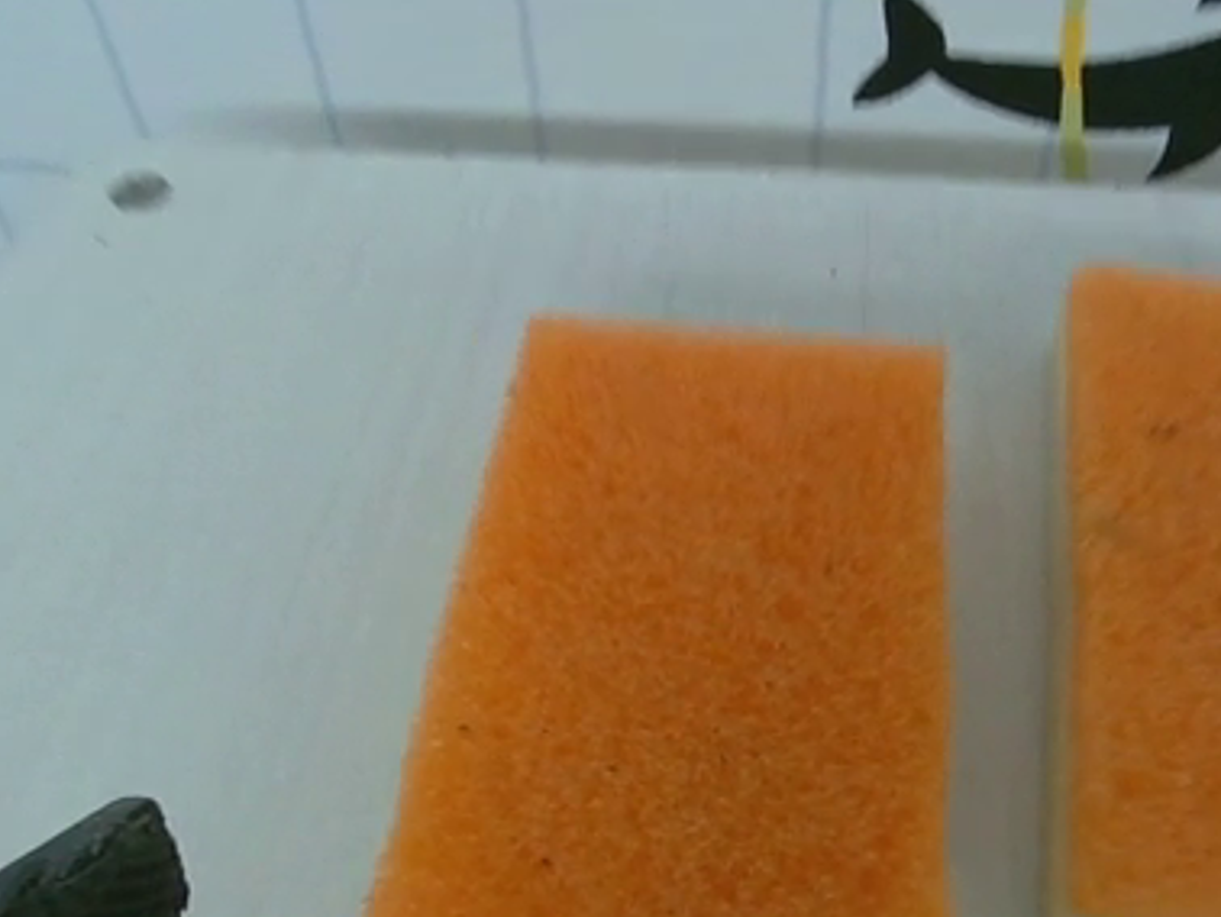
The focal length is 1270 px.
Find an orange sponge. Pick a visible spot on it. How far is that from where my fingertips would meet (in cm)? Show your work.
Where the fingertips would meet: at (724, 860), depth ≈ 9.5 cm
Orange sponge: at (667, 866), depth ≈ 14.5 cm
Ahead = object depth - fingertip depth = 14.5 - 9.5 = 5.0 cm
Right of the fingertips ≈ -0.5 cm
Down from the fingertips ≈ 1.9 cm
Total distance = √(ahead² + right² + down²) = √(5.0² + (-0.5)² + 1.9²) = 5.4 cm
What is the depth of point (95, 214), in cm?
26.1
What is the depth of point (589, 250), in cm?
25.2
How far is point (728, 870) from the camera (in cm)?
14.5
